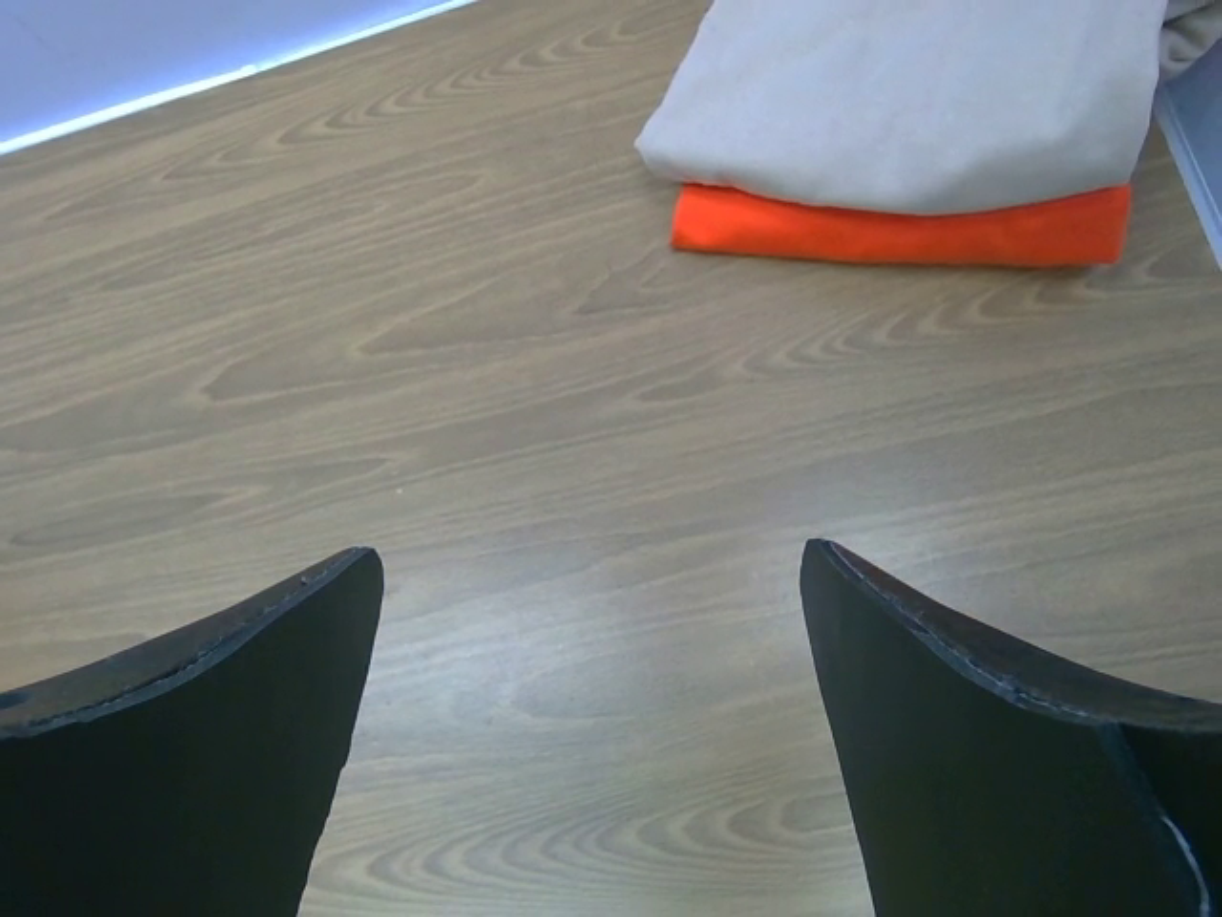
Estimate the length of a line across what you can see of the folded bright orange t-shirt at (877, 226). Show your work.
Physical size ≈ 20.7 cm
Edge pixels: (672, 227), (1127, 225)
Size in pixels = √((1127 − 672)² + (227 − 225)²) = 455 px
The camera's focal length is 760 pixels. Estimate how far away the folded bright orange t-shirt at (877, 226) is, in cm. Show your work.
Depth = focal length × physical size ÷ size in pixels = 760 × 20.7 ÷ 455 = 34.6 cm
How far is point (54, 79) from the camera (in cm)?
52.6
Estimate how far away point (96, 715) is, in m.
0.070
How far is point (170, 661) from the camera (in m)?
0.088
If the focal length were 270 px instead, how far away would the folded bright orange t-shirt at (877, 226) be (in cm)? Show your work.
Depth = focal length × physical size ÷ size in pixels = 270 × 20.7 ÷ 455 = 12.3 cm
